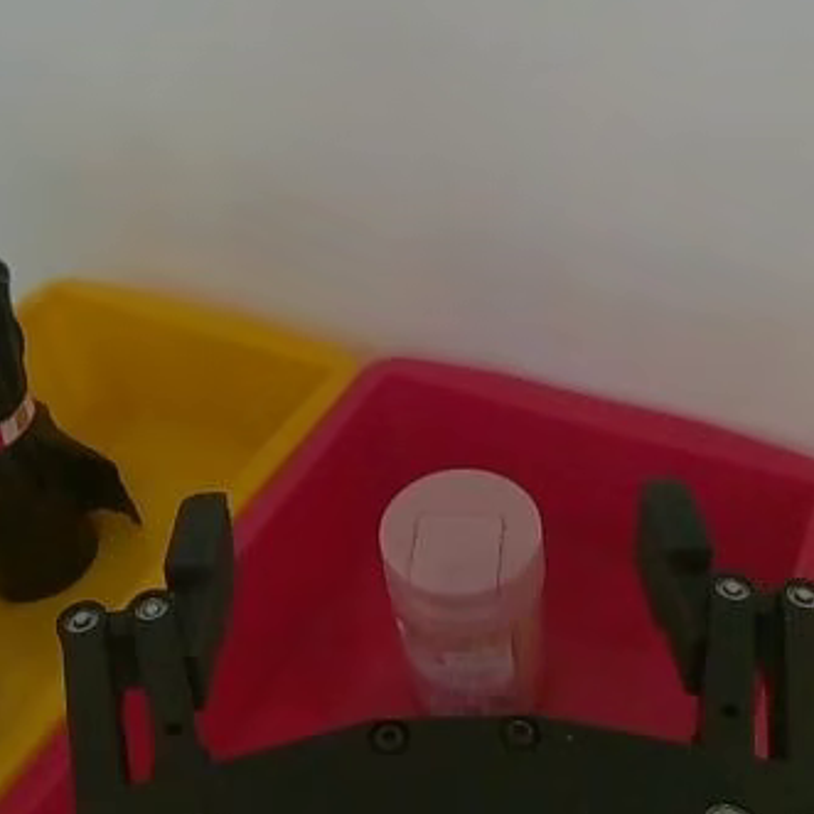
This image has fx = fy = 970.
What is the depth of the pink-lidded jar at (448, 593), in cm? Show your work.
Actual size ≈ 4.5 cm
Edges: (391, 598), (541, 587)
Size in the image = √((541 − 391)² + (598 − 587)²) = 150 px
Depth = focal length × actual size / size in the image = 970 × 4.5 / 150 = 29.1 cm
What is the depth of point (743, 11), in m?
0.27
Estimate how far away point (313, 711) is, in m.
0.34
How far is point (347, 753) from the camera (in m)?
0.11
